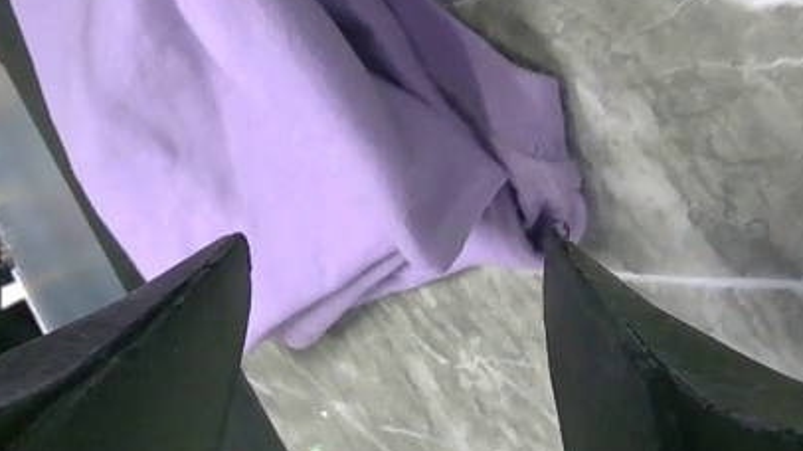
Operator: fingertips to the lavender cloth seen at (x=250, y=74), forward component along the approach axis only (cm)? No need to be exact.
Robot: 5 cm
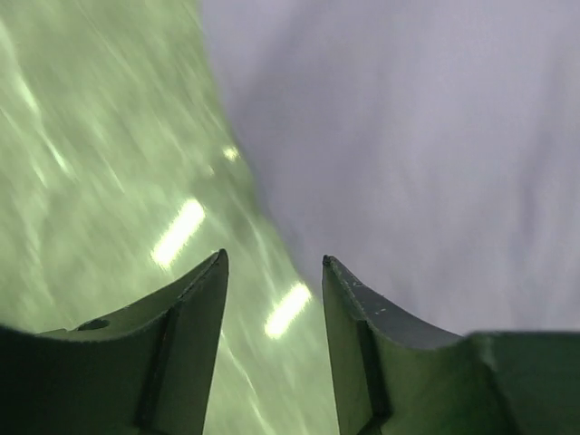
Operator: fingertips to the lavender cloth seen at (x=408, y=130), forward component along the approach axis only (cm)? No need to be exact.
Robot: 12 cm
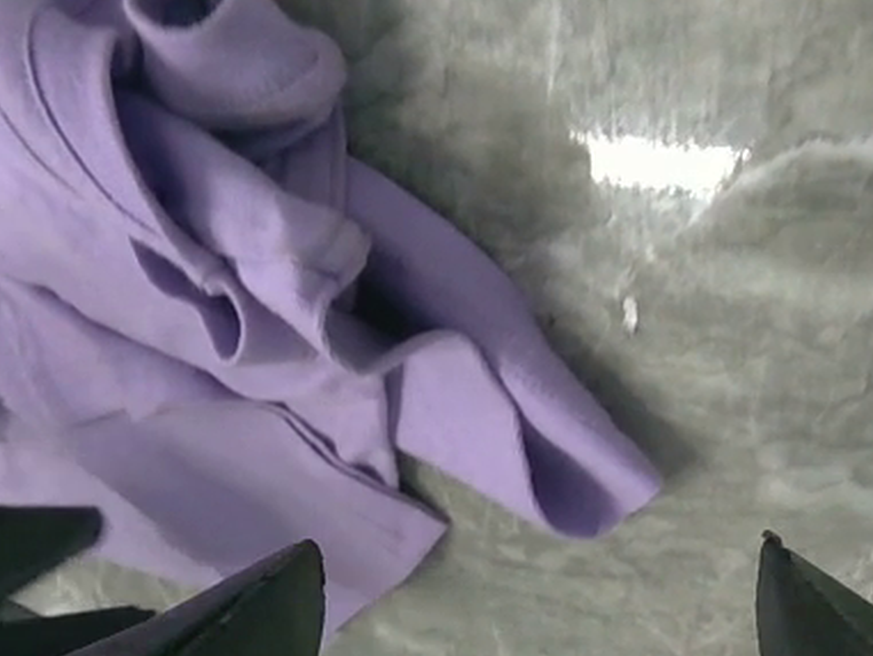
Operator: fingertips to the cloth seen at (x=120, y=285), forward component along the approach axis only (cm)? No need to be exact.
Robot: 11 cm
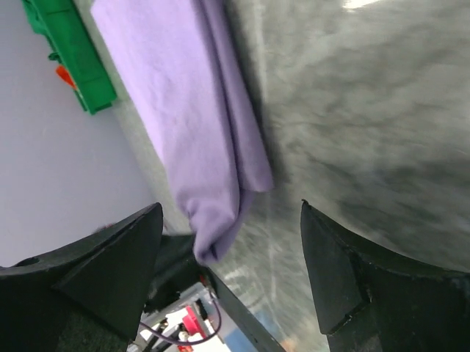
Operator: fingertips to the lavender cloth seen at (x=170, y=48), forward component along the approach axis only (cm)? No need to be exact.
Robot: 11 cm
